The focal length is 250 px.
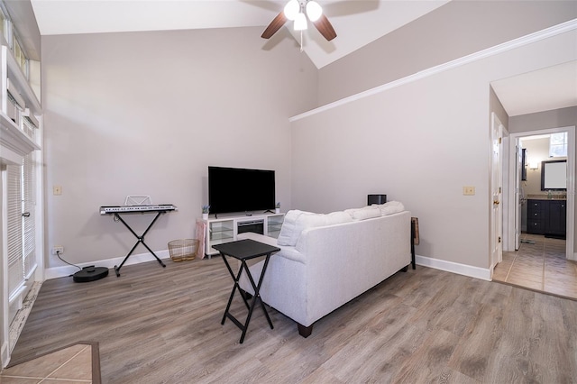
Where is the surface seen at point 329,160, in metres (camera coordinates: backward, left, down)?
(-4.75, -0.79, -0.60)

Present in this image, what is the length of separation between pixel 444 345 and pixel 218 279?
2.30m

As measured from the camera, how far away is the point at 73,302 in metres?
2.41

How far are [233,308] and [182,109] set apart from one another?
10.5 feet

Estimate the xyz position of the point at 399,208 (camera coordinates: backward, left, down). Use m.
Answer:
(-3.10, -1.39, 0.21)

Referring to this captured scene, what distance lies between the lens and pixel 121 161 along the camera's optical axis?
3.50 metres

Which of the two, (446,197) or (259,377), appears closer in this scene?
(259,377)

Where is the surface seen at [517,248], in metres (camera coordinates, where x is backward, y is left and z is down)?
(-4.30, -3.98, 0.98)

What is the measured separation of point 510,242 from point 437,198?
2110 millimetres

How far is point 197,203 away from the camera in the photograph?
165 inches

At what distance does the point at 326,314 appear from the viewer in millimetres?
1957

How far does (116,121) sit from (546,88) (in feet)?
18.5

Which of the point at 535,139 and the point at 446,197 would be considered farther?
the point at 535,139

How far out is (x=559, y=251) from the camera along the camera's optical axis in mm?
4098

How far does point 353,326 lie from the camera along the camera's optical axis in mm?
1982

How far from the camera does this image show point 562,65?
2527 millimetres

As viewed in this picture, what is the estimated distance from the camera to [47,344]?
5.82ft

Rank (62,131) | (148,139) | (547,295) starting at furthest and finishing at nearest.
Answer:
1. (148,139)
2. (62,131)
3. (547,295)

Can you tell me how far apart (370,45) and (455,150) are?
290 centimetres

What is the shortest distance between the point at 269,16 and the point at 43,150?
160 inches

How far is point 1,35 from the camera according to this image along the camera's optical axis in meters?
1.56

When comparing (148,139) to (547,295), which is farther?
(148,139)

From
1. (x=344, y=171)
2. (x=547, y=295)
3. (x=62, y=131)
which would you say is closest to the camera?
(x=547, y=295)
